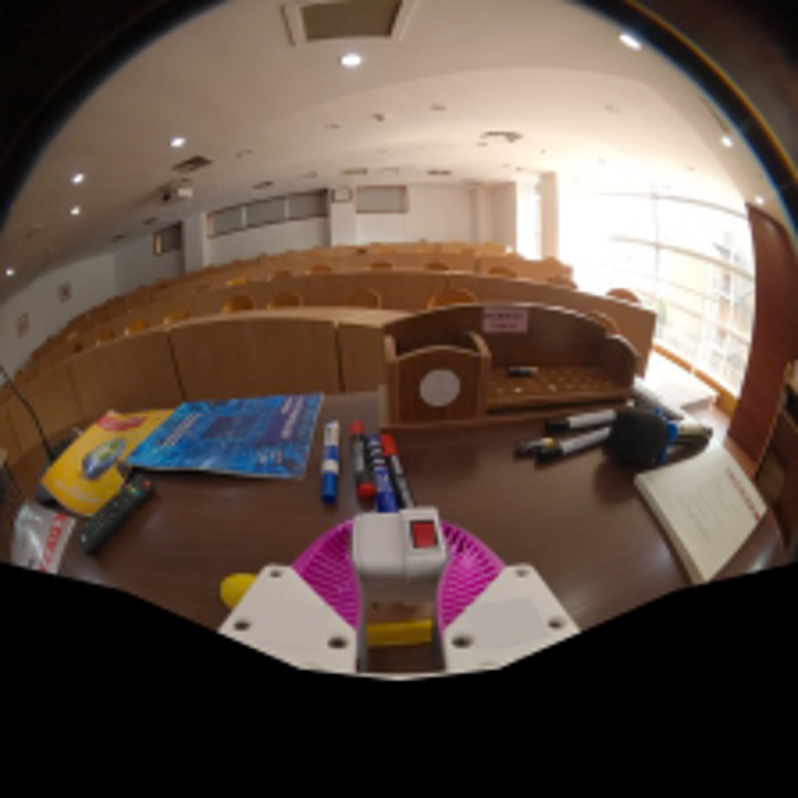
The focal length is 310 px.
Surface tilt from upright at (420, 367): 5 deg
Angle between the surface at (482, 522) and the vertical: 90 deg
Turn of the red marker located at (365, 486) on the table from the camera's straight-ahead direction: 11 deg
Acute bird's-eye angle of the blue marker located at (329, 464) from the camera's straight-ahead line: 8 deg
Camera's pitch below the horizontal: 28 deg
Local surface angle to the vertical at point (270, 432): 87 deg
